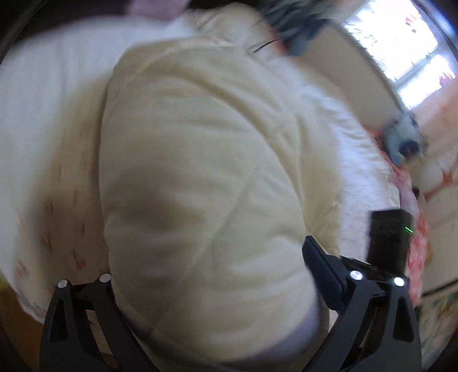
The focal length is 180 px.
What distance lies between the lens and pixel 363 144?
724mm

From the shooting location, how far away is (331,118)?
626 mm

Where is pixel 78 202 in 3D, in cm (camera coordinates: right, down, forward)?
(-13.1, 0.9, 11.1)

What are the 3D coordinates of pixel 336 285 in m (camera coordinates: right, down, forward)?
(0.052, 0.045, 0.066)

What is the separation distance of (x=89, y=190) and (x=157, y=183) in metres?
0.107

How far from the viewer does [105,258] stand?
0.375ft

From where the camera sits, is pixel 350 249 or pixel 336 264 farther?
pixel 350 249

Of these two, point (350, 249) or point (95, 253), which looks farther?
point (350, 249)

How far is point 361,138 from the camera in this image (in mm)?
729

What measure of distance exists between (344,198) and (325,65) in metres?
0.900

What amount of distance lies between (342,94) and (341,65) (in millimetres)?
199

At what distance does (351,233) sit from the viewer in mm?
359

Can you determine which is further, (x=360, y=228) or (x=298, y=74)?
(x=298, y=74)

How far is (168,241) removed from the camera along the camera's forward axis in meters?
0.065

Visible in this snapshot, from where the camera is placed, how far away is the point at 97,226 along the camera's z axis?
118mm

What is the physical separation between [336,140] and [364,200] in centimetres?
23.9

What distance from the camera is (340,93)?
77.5cm
